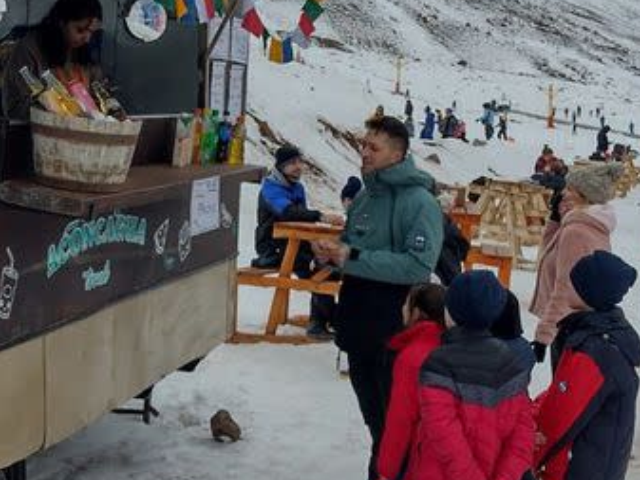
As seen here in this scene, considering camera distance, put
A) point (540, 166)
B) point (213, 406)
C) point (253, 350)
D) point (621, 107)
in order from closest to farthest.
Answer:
point (213, 406), point (253, 350), point (540, 166), point (621, 107)

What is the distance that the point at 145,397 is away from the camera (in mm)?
6969

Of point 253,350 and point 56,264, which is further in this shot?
point 253,350

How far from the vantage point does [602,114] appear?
196 ft

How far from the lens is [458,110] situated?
5372 cm

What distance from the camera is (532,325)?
37.0 ft

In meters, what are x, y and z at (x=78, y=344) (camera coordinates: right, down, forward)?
(-1.08, 0.47, 5.27)

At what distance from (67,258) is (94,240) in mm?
250

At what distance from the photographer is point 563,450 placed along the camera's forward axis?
13.7 feet

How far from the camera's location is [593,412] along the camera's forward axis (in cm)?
411

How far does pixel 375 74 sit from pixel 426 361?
194 feet

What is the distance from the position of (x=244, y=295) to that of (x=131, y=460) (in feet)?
16.7

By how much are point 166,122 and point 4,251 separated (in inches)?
74.3

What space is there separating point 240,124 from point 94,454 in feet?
7.00

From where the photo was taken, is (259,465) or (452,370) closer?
(452,370)

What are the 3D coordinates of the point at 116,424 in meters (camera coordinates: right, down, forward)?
(-1.27, 1.15, 7.35)

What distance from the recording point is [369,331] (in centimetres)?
541

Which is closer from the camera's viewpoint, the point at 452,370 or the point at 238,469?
the point at 452,370

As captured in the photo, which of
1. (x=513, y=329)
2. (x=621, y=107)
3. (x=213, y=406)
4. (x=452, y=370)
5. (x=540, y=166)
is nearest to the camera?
(x=452, y=370)

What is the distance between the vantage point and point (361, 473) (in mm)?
6581

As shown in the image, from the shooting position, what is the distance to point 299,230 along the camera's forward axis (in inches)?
368

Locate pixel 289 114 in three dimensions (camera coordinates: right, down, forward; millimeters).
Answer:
(-641, -2657, 24522)

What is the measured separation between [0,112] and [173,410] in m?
3.50
